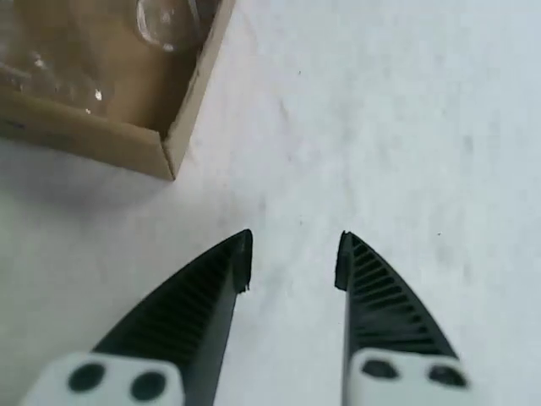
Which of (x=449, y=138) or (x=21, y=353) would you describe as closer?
(x=21, y=353)

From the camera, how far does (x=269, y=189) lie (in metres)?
0.200

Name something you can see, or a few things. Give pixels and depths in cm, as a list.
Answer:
- cardboard box [182,127]: 16.2 cm

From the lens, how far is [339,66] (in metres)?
0.223

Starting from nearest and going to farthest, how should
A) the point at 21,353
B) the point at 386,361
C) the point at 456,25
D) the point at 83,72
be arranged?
the point at 386,361, the point at 21,353, the point at 83,72, the point at 456,25

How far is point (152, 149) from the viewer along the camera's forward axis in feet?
0.482

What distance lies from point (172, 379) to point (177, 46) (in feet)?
0.599

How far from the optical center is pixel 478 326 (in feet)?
0.665

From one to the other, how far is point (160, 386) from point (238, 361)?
109 mm

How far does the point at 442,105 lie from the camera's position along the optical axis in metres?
0.227

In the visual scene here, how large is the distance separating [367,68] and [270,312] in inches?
5.86

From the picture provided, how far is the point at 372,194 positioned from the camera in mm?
207

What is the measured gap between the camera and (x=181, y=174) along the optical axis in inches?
7.52

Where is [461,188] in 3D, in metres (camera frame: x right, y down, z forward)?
(0.103, -0.009, 0.216)

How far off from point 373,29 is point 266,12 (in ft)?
0.215

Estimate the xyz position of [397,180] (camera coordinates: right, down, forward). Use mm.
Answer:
(66, -13, 211)

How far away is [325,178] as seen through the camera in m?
0.205

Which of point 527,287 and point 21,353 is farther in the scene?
point 527,287
